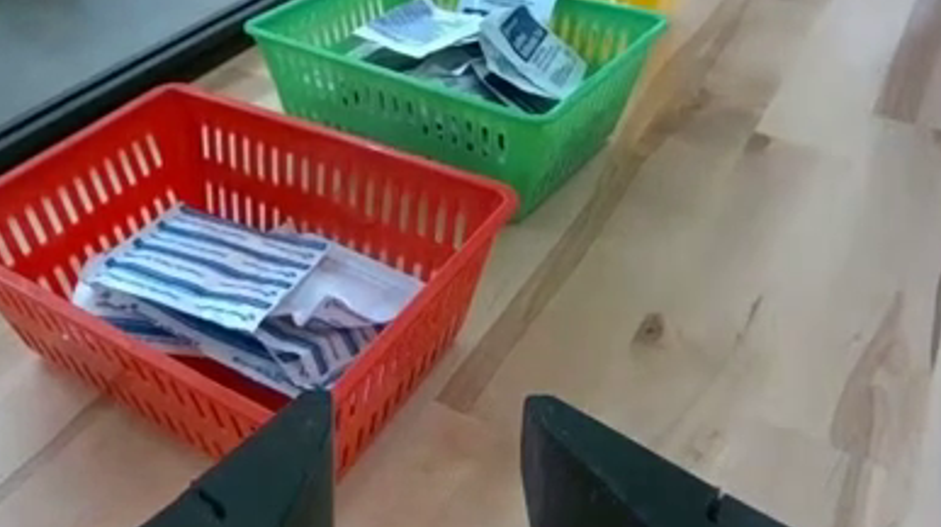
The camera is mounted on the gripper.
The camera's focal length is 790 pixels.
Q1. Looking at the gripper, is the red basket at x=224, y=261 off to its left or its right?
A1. left

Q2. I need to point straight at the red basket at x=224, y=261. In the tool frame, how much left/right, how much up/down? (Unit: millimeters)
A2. 56 to the left, 25 down

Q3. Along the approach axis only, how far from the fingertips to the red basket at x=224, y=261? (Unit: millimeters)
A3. 152

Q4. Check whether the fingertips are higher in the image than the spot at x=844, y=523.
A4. yes

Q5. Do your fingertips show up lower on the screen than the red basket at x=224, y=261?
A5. yes

